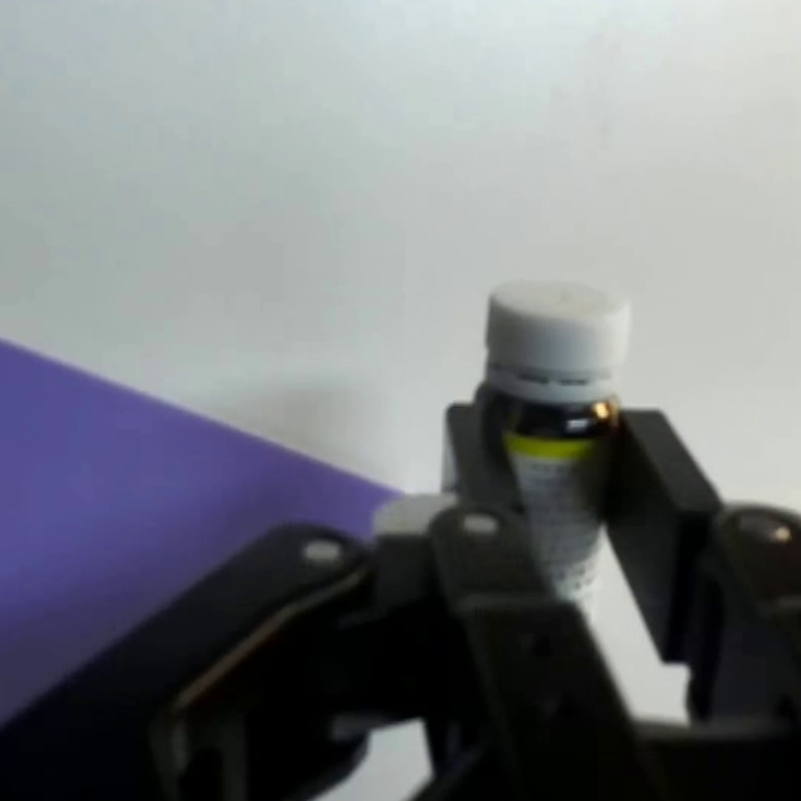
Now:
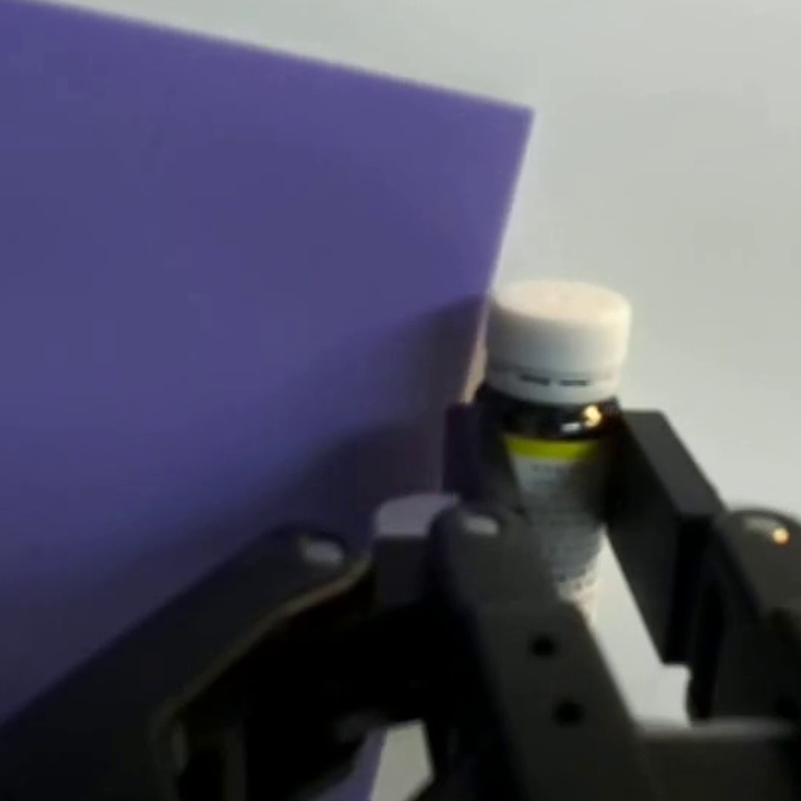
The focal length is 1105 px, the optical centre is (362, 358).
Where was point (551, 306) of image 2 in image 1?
moved
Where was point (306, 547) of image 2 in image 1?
on the gripper
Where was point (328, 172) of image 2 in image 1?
[256, 519]
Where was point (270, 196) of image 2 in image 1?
[208, 531]
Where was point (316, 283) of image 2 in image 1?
hidden
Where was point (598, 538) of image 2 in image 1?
moved
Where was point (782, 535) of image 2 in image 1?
on the gripper
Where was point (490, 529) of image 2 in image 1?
on the gripper
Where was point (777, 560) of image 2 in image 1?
on the gripper
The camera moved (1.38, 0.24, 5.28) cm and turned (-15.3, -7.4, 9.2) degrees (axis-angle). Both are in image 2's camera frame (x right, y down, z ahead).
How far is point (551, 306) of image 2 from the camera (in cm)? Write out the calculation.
Same point in image 1: it moved, so can't triangulate
Estimated depth ~ 16.9 cm
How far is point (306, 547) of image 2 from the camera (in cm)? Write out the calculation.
Same point in image 1: it moves with the camera, so can't triangulate
Estimated depth ~ 11.9 cm
